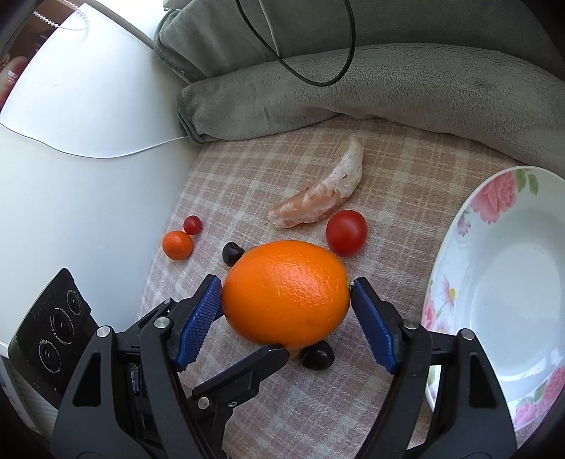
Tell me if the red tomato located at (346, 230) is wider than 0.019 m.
Yep.
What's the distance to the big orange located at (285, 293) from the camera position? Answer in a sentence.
In camera coordinates, the big orange located at (285, 293) has a depth of 0.095 m.
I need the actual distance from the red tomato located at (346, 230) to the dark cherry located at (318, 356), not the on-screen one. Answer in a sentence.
The red tomato located at (346, 230) and the dark cherry located at (318, 356) sit about 0.090 m from each other.
